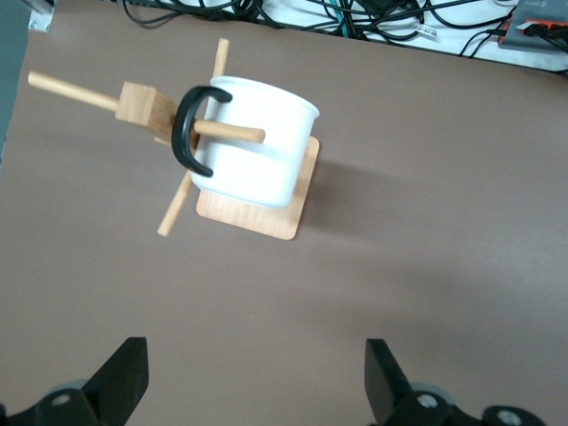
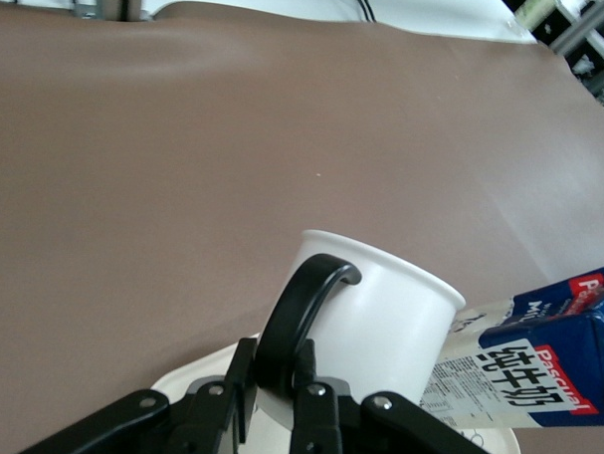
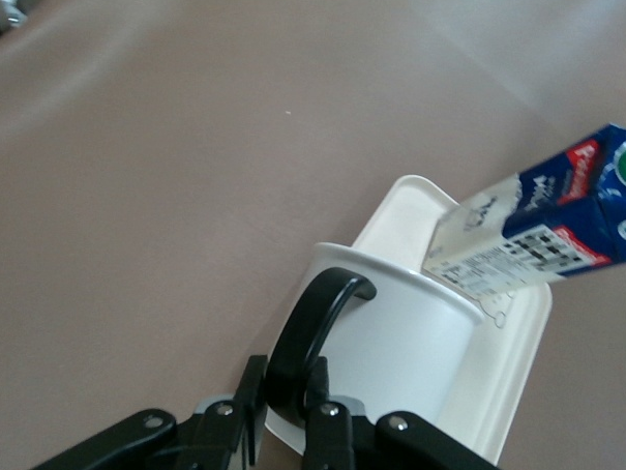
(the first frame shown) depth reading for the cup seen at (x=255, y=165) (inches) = 11.0
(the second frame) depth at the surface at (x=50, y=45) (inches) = 14.9
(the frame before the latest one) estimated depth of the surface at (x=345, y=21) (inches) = 26.8
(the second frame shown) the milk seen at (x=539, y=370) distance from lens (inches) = 9.6
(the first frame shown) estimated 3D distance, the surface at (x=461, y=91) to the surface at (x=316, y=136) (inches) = 8.7
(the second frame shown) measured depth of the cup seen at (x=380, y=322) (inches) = 6.4
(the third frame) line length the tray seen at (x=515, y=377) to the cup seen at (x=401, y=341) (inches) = 12.4
